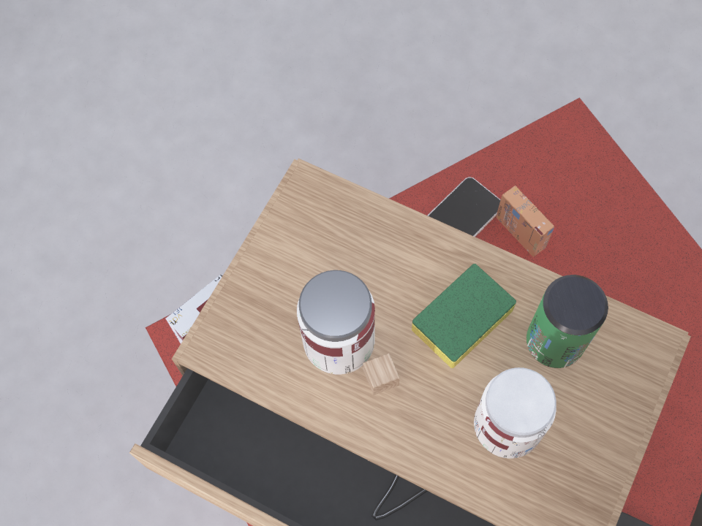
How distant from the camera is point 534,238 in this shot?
4.561 ft

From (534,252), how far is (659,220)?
0.21 m

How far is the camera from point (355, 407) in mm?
1039

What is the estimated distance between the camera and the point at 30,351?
80.29 inches

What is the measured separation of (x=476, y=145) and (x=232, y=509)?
1.39 meters

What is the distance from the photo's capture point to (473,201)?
146.8 centimetres

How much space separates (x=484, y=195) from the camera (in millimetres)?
1472

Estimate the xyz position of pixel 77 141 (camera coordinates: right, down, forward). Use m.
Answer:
(-0.656, -0.292, 2.247)

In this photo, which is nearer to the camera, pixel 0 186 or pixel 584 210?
pixel 584 210

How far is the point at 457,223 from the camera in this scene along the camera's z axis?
145.3cm

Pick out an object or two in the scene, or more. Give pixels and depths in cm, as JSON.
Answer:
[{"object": "block", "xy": [381, 374], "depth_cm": 102.2}]

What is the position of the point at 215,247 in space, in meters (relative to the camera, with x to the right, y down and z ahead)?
(-0.308, -0.036, 2.128)

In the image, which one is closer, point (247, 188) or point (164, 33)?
point (247, 188)

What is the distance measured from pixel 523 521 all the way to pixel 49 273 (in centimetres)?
143.8

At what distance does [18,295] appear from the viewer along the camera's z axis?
209.2 centimetres

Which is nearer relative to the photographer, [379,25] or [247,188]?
[247,188]

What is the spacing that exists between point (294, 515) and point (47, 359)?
3.662 ft

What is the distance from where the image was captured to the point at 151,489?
6.285ft
